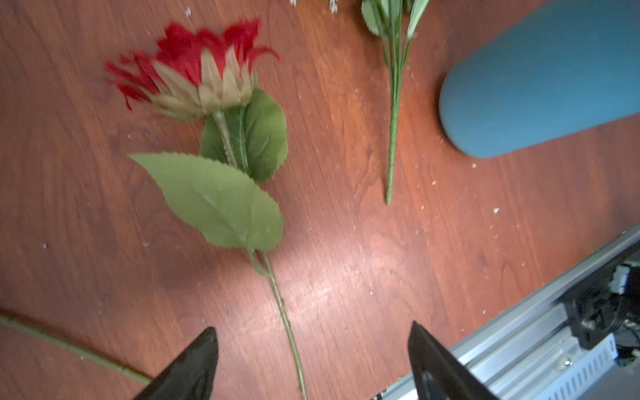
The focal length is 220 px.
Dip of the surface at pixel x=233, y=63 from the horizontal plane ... 56°
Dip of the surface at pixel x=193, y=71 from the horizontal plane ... 52°
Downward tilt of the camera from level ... 73°
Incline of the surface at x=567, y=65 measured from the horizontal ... 89°
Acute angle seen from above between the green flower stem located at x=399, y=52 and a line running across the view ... 89°
